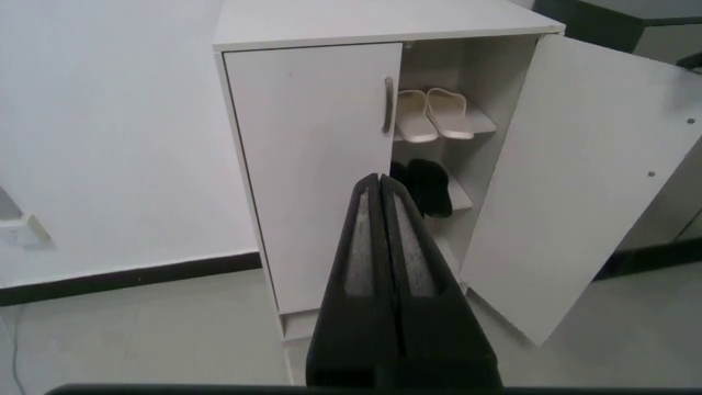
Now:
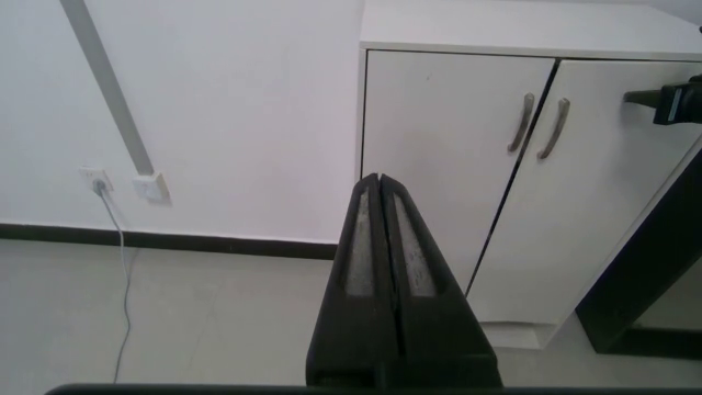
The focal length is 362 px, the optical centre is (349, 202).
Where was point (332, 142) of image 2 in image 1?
[224, 150]
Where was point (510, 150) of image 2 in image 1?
[384, 132]
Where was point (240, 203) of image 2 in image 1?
[138, 230]
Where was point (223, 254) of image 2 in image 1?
[130, 288]
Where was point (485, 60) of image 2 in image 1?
[340, 51]
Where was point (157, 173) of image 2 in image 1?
[27, 216]
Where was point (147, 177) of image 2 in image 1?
[14, 221]
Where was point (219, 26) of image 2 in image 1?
[66, 43]
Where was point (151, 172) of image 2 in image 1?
[19, 215]
